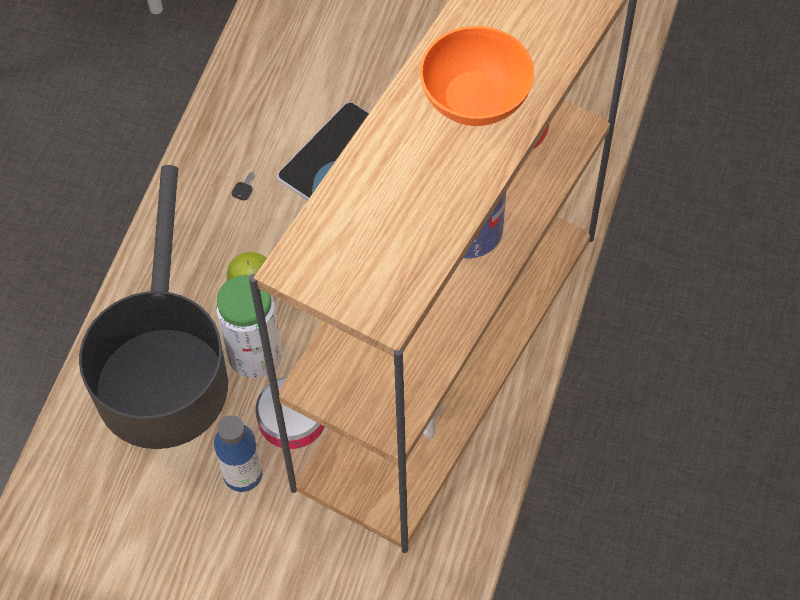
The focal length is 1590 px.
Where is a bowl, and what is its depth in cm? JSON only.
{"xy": [476, 75], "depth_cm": 155.7}
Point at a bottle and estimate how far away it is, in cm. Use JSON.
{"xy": [237, 454], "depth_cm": 181.9}
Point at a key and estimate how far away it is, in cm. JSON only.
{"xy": [243, 188], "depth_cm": 211.2}
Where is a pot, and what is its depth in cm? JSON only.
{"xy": [156, 354], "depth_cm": 199.3}
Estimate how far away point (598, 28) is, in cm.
158.8
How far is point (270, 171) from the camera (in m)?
2.13
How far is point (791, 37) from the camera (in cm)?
335.3
